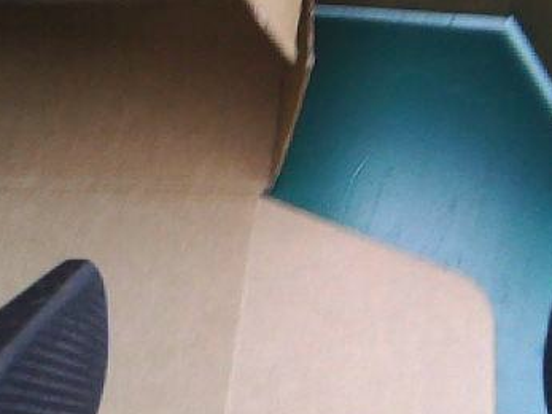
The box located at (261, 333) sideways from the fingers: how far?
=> 2.3 cm left
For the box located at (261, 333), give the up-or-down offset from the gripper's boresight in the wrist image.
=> 10.8 cm down
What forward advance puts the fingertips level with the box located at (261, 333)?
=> Approximately 14.3 cm
